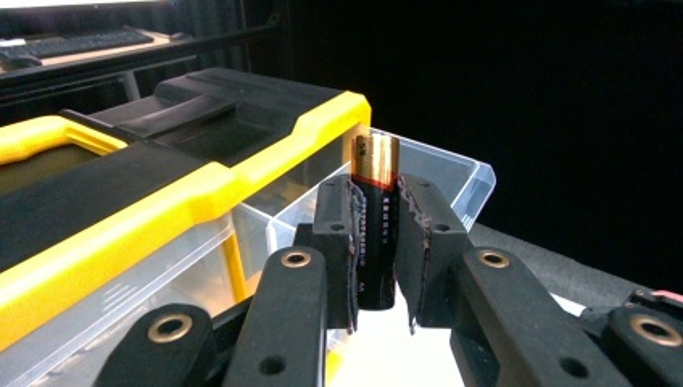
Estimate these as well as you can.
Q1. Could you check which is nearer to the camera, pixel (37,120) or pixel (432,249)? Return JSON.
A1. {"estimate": "pixel (432,249)"}

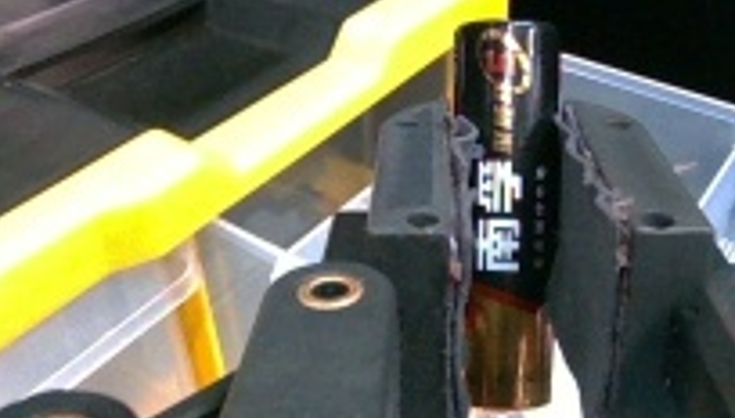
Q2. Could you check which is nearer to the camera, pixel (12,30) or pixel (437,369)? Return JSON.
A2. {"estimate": "pixel (437,369)"}

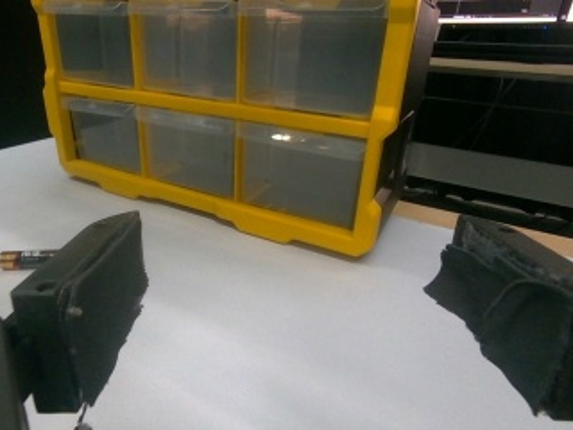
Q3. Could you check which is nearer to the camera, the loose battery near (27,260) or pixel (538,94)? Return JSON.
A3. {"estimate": "loose battery near (27,260)"}

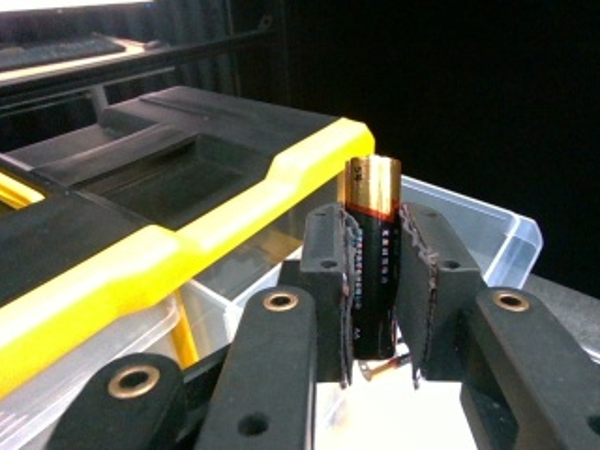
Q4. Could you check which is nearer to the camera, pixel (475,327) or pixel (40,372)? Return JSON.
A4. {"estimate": "pixel (475,327)"}

